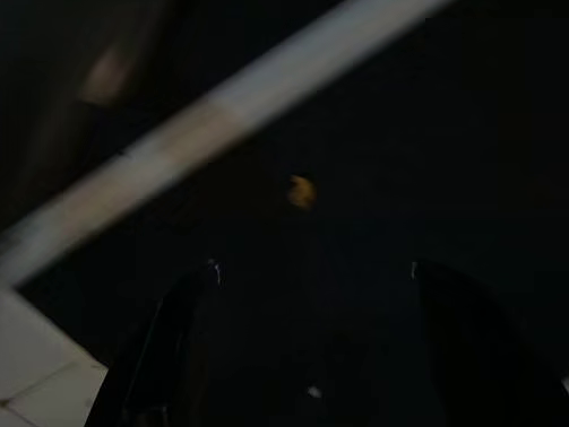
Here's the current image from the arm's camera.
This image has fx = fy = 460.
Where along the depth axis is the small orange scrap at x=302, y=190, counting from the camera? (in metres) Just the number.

0.452

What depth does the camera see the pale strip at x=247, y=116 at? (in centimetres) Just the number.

42.5

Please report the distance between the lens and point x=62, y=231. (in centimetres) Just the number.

43.6

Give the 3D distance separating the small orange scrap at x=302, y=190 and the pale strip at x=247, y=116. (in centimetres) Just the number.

8.9

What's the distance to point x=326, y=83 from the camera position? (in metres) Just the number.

0.424

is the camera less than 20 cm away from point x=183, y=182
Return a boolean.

False

